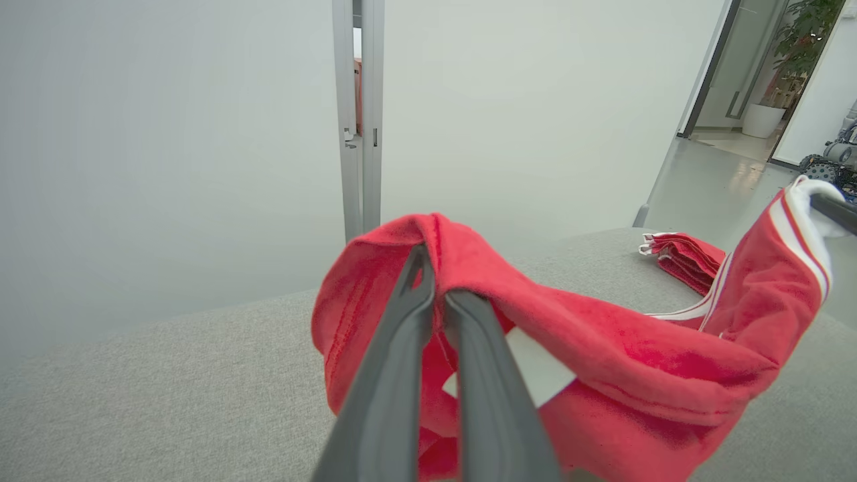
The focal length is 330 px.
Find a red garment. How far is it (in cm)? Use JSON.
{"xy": [688, 256], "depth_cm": 45.3}
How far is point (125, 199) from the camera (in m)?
0.495
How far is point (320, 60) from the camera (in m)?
0.526
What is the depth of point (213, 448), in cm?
23.0
